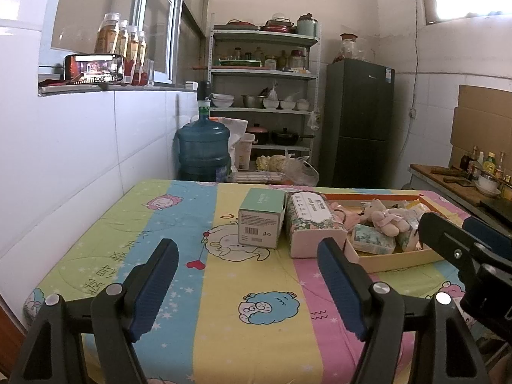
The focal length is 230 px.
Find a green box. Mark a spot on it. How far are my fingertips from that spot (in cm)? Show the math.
Where the fingertips would meet: at (248, 240), depth ≈ 13.1 cm
Green box: at (260, 224), depth ≈ 34.9 cm
Forward = object depth - fingertip depth = 34.9 - 13.1 = 21.8 cm
Right of the fingertips ≈ 1.8 cm
Down from the fingertips ≈ 3.2 cm
Straight-line distance = sqrt(forward^2 + right^2 + down^2) = sqrt(21.8^2 + 1.8^2 + 3.2^2) = 22.1 cm
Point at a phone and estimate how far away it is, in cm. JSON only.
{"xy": [94, 67], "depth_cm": 37.1}
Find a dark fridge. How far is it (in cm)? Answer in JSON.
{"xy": [359, 121], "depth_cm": 187.3}
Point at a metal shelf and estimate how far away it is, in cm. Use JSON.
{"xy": [262, 110], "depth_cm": 201.4}
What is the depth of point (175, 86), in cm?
121.9
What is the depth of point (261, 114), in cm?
224.1
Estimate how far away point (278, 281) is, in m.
0.29
